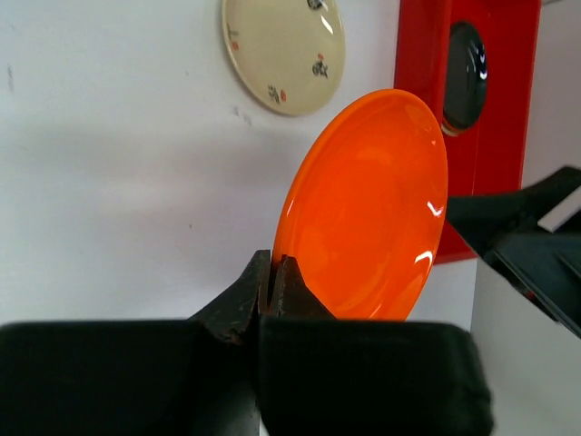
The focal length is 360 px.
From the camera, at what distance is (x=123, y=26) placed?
267 millimetres

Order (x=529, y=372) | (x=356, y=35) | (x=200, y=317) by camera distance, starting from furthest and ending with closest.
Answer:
(x=529, y=372) → (x=356, y=35) → (x=200, y=317)

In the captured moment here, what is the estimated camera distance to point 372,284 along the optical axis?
0.221 meters

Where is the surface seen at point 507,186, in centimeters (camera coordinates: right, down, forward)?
(37.3, -6.0, 60.7)

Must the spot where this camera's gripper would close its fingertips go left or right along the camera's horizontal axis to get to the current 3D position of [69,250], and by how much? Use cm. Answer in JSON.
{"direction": "left", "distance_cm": 15.6}

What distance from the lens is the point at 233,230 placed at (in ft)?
1.132

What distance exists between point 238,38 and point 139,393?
13.63 inches

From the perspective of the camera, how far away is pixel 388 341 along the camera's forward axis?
0.033 meters

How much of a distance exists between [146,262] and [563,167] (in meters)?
0.351

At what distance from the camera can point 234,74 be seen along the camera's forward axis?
1.083 ft

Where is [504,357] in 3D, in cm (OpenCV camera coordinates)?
(42.9, 27.3, 70.9)

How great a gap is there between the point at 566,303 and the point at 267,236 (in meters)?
0.250

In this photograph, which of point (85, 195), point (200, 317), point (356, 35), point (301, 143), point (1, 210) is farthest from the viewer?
point (356, 35)

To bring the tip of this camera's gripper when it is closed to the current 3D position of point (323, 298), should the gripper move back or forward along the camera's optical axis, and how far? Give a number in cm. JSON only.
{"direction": "forward", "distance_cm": 3.9}

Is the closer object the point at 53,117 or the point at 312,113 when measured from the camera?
the point at 53,117

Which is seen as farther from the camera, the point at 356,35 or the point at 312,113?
the point at 356,35

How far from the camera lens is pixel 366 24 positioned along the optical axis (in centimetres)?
43.6

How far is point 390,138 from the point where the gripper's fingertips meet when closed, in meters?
0.094

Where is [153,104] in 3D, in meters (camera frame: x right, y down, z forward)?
(-0.110, -0.094, 0.287)

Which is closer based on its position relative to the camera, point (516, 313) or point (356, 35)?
point (356, 35)

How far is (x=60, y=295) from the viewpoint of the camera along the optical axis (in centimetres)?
25.8

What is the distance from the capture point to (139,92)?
27.9cm

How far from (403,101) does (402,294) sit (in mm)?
123

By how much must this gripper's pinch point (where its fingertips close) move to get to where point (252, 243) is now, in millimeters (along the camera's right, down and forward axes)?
(-32, 6, 212)

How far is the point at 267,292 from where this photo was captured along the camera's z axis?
104 mm

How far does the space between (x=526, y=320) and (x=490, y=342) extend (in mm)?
91

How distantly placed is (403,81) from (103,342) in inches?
19.72
